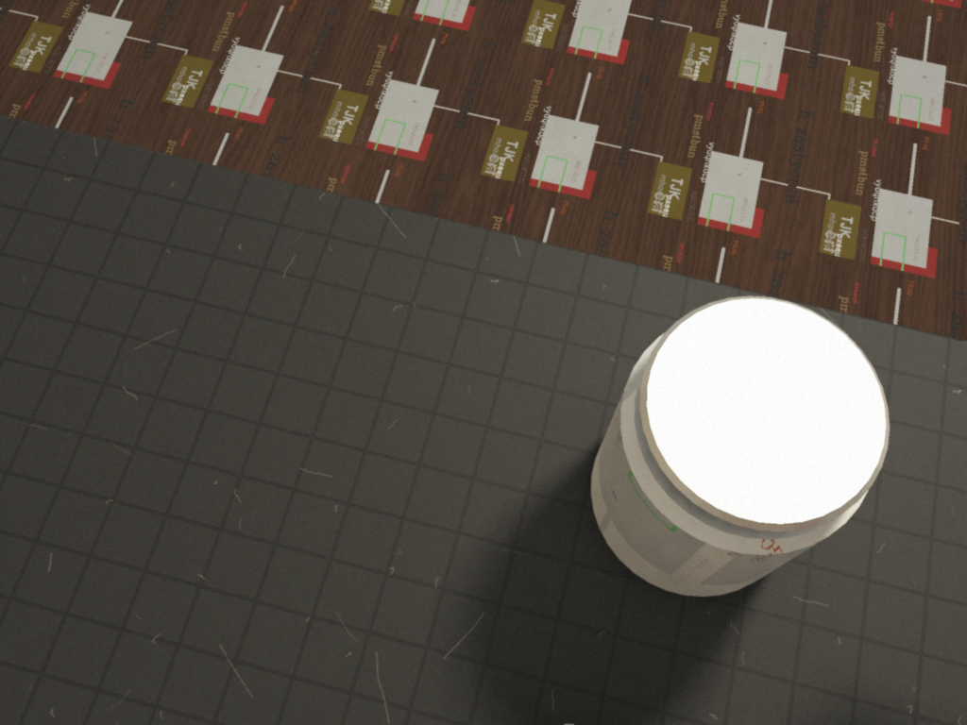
Prompt: how far is the jar at (737,446) from the surface at (697,476) in real life
(Unit: centimeters) Number only.
Response: 1.6

Prompt: how far is the surface at (705,552) from the surface at (733,538) in real life
(Unit: centimeters) Number only.
Response: 1.5

Prompt: how far is the surface at (74,128) from the surface at (389,677) in real life
(Unit: centimeters) Number only.
Response: 124.8

Prompt: how far is the surface at (693,331) from the surface at (320,153) in real life
(Unit: centimeters) Number only.
Response: 115.5

Prompt: Can you tell me whether the jar at (737,446) or the surface at (74,128) is closer to the camera?
Response: jar at (737,446)

Prompt: From where this photo was taken, how far away is the surface at (389,677)? (Unit: centimeters) Number only.
Response: 36.9

Prompt: In this photo, does the surface at (697,476) lie less than 52 cm from the point the shot was taken from? True or false?
Response: true

